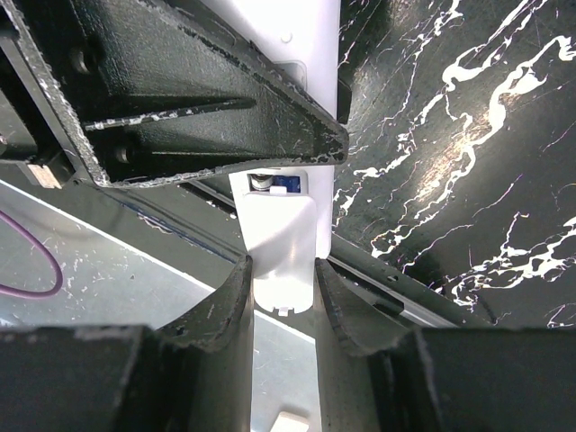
Query: Please report the distance between the lens and the spot at (256, 368). I need it in inches. Digits only.
Result: 21.3
Query: please estimate depth for the spot at (508, 16)
I need it in inches. Digits only.
Result: 9.1
Query: Is the spot at (484, 242) in excess of 21 inches from the lens?
Result: No.
Query: Is distance camera to the spot at (224, 183) smaller than 30 inches?
Result: Yes.
Query: Judging from the image, how far is the spot at (232, 178) from the spot at (506, 121)? I need it in inches. Digits only.
Result: 9.4
